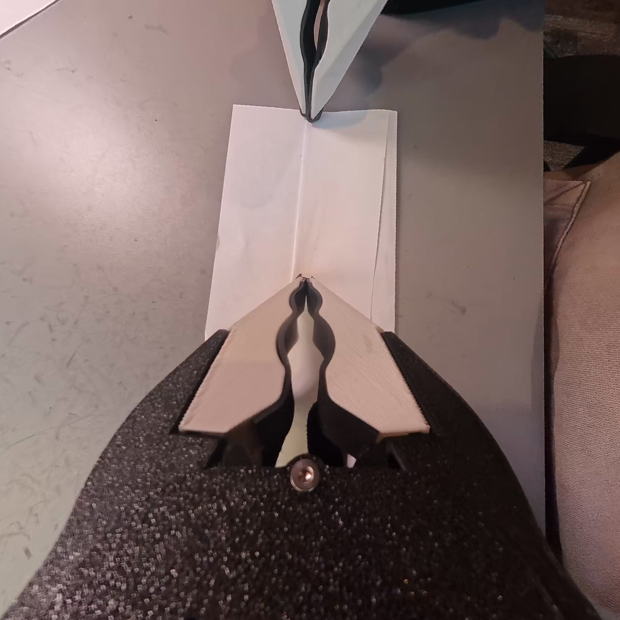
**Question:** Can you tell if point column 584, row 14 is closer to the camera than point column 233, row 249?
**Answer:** No

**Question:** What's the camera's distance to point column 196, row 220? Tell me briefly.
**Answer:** 15.8 centimeters or so.

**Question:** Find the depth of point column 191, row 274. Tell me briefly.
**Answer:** Around 15.3 centimeters.

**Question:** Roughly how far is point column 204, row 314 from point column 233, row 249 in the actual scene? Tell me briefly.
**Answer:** Just about 4.2 centimeters.

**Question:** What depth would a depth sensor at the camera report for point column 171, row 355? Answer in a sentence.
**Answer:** I'd estimate 14.7 centimeters.

